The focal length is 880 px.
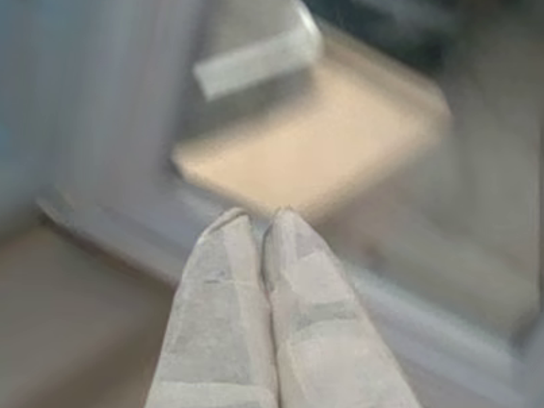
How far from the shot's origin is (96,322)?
0.604m

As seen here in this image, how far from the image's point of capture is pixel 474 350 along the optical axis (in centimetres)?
57.9

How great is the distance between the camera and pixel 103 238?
1.997 ft

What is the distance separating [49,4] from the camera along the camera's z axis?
0.552 meters

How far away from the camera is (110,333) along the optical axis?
0.601m

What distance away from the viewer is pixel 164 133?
56.4 cm

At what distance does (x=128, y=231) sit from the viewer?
0.604m

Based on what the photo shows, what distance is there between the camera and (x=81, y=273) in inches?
25.15

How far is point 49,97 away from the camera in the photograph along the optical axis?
58.3 centimetres
